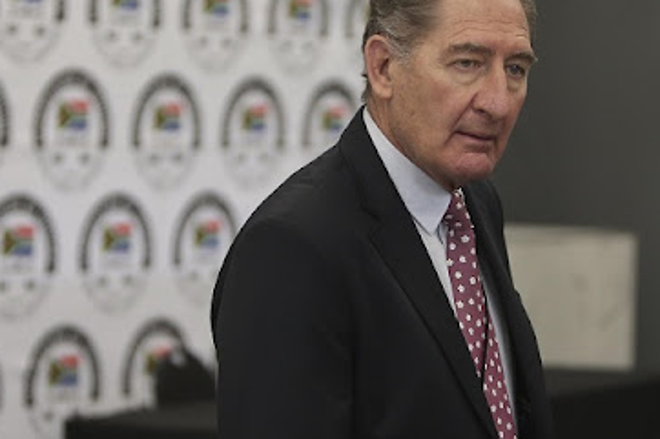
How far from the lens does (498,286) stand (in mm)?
4894

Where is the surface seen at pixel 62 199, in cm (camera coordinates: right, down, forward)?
(-93, -7, 1407)

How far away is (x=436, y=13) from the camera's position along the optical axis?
4517 millimetres

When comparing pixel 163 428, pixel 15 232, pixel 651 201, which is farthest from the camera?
pixel 651 201

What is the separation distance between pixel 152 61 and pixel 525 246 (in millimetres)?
4510

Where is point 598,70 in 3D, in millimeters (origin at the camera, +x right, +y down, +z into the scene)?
(1506, -837, 22529)

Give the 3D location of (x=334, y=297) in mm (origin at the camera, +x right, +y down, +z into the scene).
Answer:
(5, 85, 4362)

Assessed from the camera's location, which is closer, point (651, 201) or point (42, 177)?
point (42, 177)

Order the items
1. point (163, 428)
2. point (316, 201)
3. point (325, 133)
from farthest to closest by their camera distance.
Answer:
1. point (325, 133)
2. point (163, 428)
3. point (316, 201)

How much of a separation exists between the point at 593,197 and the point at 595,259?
301cm

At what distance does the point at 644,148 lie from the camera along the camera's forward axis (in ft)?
72.7

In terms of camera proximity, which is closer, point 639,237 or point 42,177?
point 42,177

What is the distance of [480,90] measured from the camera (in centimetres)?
451

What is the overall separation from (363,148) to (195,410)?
785cm

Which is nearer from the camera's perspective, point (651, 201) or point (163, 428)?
point (163, 428)

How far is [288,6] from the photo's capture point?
15.7 m

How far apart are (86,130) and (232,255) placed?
9.81 m

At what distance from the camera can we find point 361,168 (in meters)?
4.61

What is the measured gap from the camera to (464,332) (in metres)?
4.67

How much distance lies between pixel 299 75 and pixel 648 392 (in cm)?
205

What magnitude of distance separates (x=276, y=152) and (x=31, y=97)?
6.80 ft

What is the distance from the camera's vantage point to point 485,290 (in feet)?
16.0

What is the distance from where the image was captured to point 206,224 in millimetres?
15163
